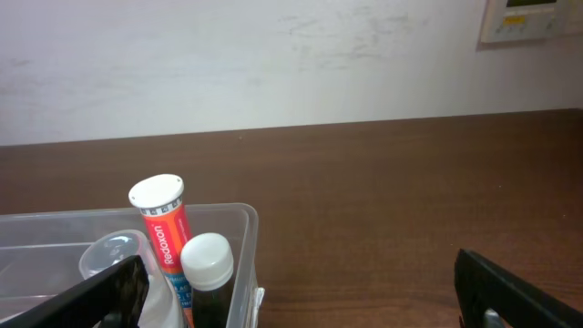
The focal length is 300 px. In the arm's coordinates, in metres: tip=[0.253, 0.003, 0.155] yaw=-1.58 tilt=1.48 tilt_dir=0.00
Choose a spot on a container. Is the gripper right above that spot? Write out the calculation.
Container: pixel (46, 238)
Spot straight below the gripper: below the picture
Offset right in the picture ≈ -0.222 m
Offset up in the picture ≈ 0.124 m
Picture right, in the arm's axes = (cos(yaw), sin(yaw)) = (cos(-1.58), sin(-1.58)) = (-0.009, -1.000)
Picture up, in the arm's axes = (-sin(yaw), cos(yaw)) = (1.000, -0.009)
Move = offset right * picture right + offset up * picture up = -0.222 * (-0.009, -1.000) + 0.124 * (1.000, -0.009) = (0.126, 0.221) m
New position = tip + move = (0.253, 0.003) + (0.126, 0.221) = (0.379, 0.224) m
Length of the move = sqrt(0.126^2 + 0.221^2) = 0.254 m
Lined up (within 0.02 m)? 0.254 >= 0.02, so no
